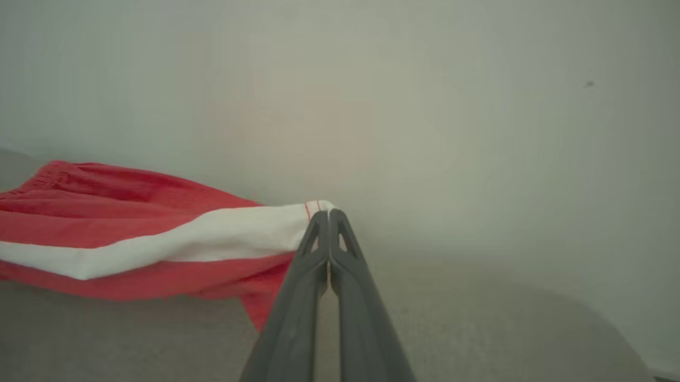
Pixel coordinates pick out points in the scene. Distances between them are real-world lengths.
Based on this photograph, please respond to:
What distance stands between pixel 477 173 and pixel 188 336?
1.225 ft

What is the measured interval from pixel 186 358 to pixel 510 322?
29.0 centimetres

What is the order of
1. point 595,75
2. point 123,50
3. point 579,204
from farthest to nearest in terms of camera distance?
point 123,50, point 579,204, point 595,75

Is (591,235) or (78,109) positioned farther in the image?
(78,109)

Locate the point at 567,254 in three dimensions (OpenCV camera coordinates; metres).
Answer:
(0.349, 0.097, 0.386)

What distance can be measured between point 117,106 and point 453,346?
600 millimetres

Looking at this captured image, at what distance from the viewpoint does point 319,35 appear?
0.323m

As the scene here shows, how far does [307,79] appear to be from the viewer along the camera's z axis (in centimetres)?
35.2

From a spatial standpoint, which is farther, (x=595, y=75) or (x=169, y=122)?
(x=169, y=122)

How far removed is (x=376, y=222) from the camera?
1.453 feet

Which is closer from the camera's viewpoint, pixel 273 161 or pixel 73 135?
pixel 273 161

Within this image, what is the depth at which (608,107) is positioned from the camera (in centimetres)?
28.7

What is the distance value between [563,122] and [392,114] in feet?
0.653

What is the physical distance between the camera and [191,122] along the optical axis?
1.403 feet

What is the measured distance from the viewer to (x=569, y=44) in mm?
270

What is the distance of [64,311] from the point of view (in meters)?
0.188

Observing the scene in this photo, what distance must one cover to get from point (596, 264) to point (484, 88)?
1.098ft

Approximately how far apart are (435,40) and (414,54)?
0.081ft

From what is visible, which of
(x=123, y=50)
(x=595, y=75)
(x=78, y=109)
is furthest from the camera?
(x=78, y=109)

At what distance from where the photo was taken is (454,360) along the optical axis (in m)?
0.205

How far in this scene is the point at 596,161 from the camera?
315 millimetres

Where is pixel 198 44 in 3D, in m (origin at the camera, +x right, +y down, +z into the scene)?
(-0.190, -0.197, 0.362)

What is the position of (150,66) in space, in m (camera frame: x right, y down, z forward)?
(-0.281, -0.185, 0.394)
